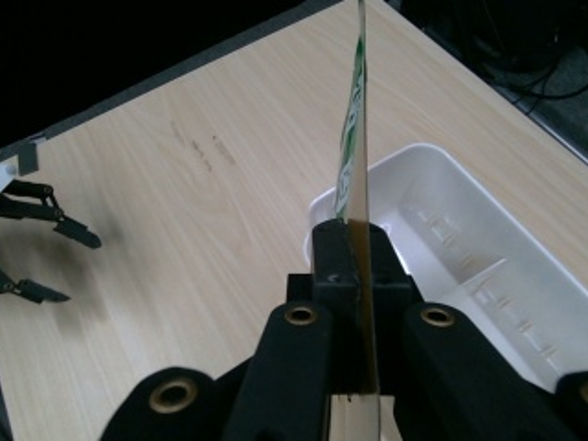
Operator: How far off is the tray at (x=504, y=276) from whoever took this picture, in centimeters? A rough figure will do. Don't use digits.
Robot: Thirty-two centimetres.
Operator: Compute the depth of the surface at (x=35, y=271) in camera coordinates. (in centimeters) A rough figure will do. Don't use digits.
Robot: Forty-two centimetres.
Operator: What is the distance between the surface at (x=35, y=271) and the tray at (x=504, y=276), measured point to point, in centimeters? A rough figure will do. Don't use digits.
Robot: Forty-five centimetres.
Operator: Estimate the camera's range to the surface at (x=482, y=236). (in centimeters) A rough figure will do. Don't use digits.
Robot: Thirty-three centimetres.
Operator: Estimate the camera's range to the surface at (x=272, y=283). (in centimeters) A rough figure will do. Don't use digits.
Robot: Thirty-eight centimetres.
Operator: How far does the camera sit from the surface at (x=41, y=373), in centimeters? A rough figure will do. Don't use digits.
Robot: Thirty-seven centimetres.
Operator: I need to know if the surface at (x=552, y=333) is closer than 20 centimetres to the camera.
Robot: Nope.
